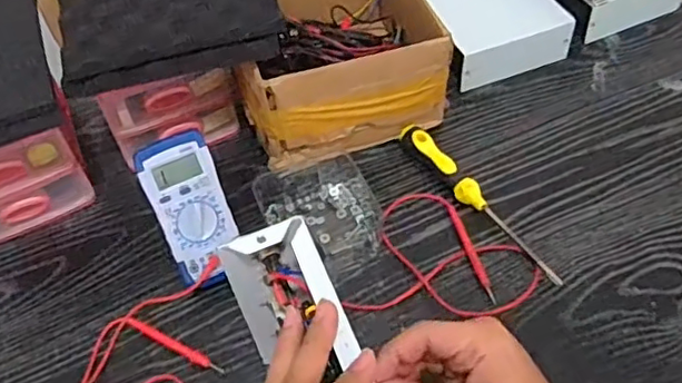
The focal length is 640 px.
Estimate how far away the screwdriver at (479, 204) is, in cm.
62.5
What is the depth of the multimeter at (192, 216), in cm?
59.7
